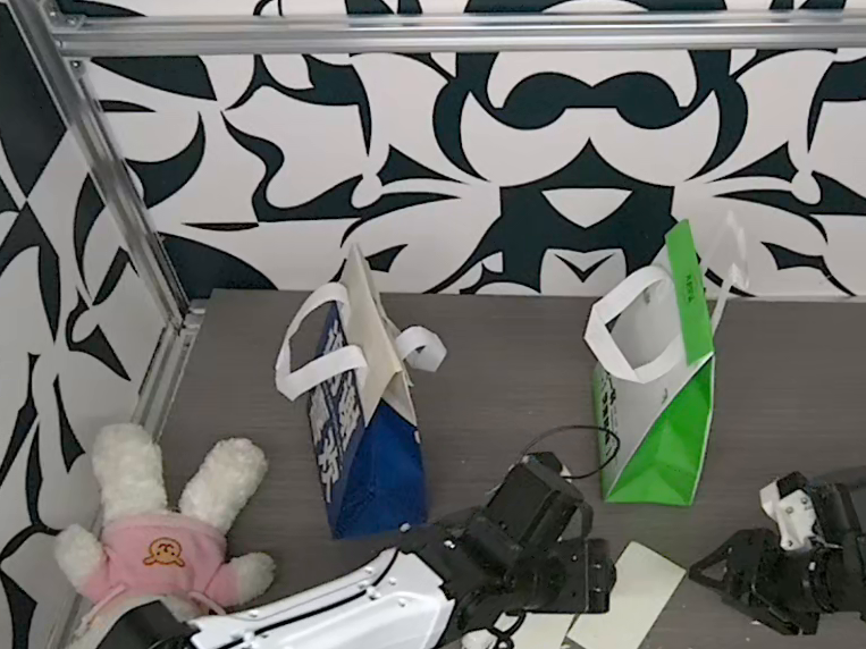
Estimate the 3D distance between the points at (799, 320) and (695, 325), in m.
0.438
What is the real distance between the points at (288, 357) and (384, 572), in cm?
42.1
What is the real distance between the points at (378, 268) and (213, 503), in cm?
42.4
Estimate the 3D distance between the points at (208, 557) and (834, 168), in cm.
88.9
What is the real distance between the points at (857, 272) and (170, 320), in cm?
99.9
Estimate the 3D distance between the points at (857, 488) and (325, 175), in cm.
76.9
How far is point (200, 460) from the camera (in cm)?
97.2
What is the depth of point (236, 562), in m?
0.931
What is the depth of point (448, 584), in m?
0.603
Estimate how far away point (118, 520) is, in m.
0.908
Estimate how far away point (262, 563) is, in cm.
93.2
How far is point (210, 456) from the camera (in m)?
0.972
